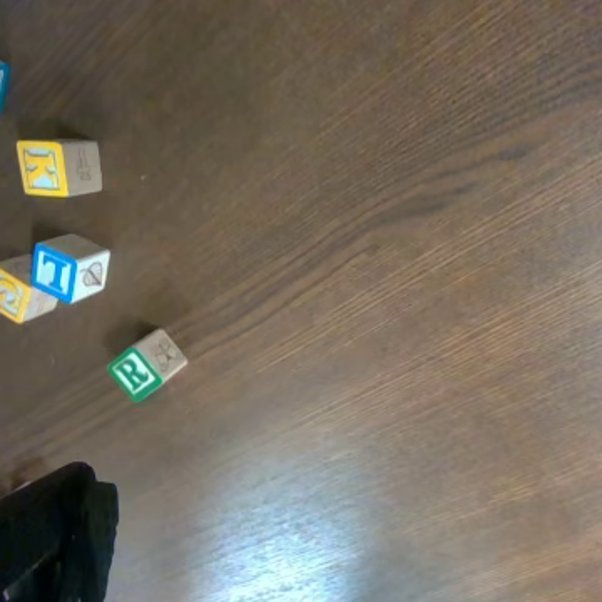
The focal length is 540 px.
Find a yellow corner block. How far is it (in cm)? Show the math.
Pixel: (40, 153)
Opposite edges: (38, 141), (47, 196)
Size in pixels = √((47 − 38)² + (196 − 141)²) = 56 px
True size ≈ 3.1 cm
Distance = focal length × true size ÷ size in pixels = 540 × 3.1 ÷ 56 = 29.9 cm
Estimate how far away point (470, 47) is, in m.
0.267
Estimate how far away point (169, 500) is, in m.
0.410
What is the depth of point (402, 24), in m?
0.271
